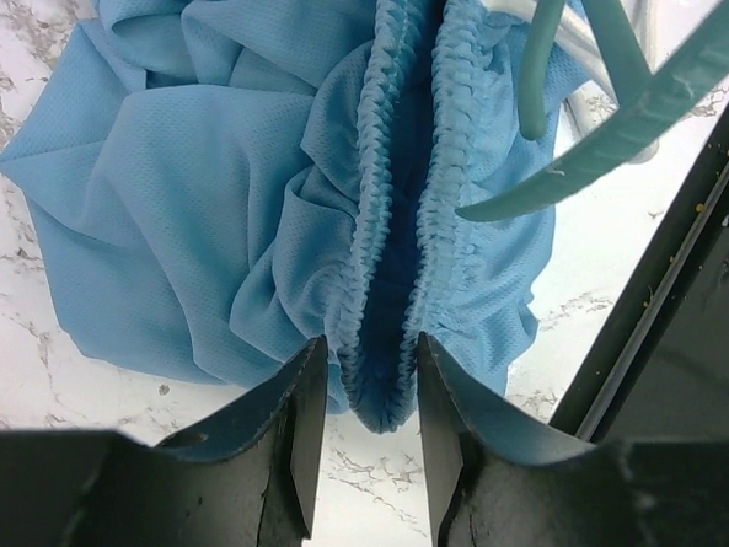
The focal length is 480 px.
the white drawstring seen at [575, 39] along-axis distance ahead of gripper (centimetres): 9
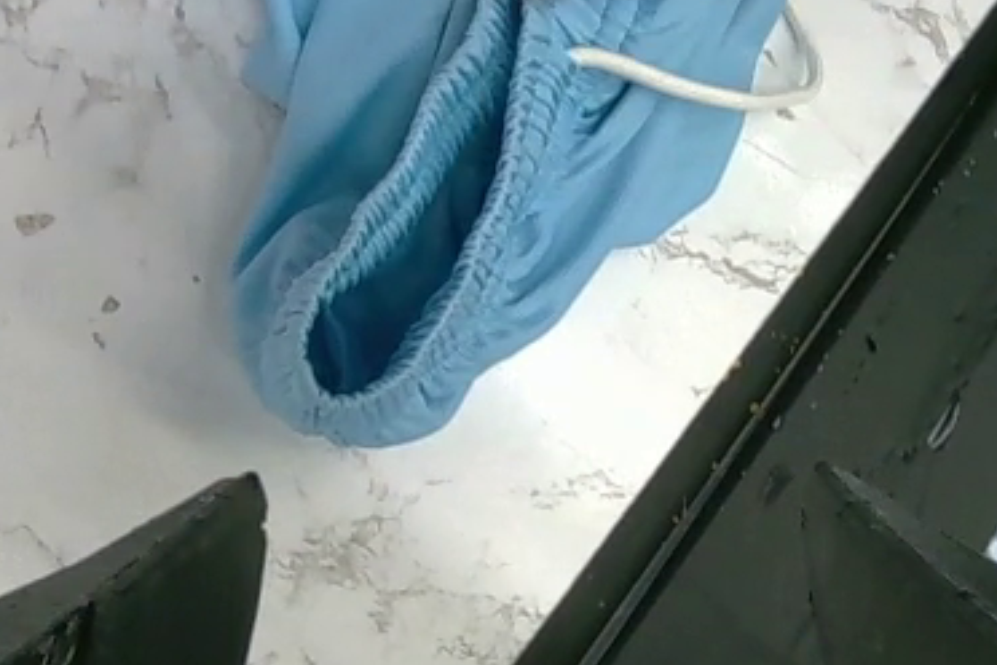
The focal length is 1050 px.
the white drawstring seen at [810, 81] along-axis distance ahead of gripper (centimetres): 28
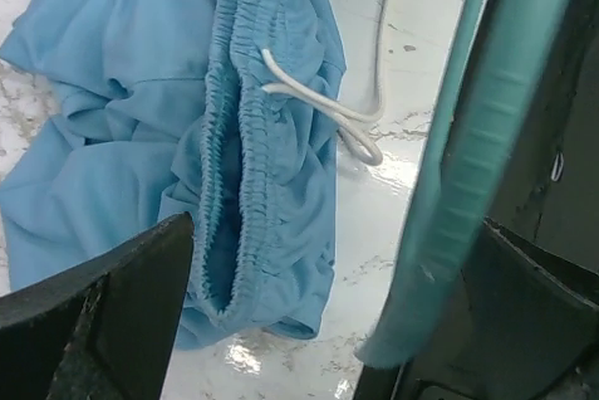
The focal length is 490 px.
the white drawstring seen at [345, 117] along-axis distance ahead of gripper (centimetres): 15
